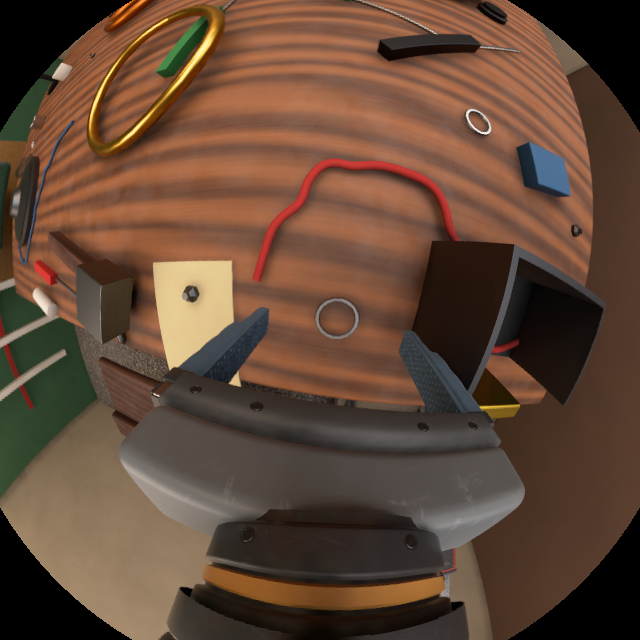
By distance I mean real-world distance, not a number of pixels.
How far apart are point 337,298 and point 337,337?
0.147ft

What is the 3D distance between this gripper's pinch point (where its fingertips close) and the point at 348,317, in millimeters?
45

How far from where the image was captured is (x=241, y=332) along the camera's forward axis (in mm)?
147

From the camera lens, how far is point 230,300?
9.76 inches

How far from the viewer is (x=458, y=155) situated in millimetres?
173

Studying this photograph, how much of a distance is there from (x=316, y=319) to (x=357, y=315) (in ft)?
0.147

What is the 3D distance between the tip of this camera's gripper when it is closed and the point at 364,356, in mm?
75

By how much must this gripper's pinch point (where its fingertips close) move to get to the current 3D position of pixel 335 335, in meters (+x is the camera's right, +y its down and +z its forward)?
(0.002, 0.007, 0.042)

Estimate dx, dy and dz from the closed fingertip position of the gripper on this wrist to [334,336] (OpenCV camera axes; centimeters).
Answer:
(0.1, 0.8, 4.2)

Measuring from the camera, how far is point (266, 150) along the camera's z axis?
19.1 centimetres

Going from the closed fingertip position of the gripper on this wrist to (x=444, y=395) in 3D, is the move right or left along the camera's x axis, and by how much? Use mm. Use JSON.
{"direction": "right", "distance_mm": 58}

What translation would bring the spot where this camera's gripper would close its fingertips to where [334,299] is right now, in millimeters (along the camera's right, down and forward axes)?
(0, -32, 28)

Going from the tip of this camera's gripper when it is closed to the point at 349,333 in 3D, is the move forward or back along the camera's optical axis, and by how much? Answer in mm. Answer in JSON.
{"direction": "forward", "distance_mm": 39}

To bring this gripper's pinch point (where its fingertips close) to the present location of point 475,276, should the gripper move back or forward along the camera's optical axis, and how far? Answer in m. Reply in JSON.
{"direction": "back", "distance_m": 0.076}

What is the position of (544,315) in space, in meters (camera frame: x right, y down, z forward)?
(0.285, -0.006, 0.181)

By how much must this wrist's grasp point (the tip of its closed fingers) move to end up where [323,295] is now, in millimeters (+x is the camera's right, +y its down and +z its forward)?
(-11, -37, 34)

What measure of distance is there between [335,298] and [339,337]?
0.147 ft

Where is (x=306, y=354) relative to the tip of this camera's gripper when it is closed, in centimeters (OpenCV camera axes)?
(-3.1, 3.1, 5.9)

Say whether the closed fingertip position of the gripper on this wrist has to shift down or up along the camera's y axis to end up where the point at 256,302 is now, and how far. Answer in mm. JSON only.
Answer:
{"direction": "up", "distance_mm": 30}

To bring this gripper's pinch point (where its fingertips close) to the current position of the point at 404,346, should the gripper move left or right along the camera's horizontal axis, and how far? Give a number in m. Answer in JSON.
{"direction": "right", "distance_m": 0.063}
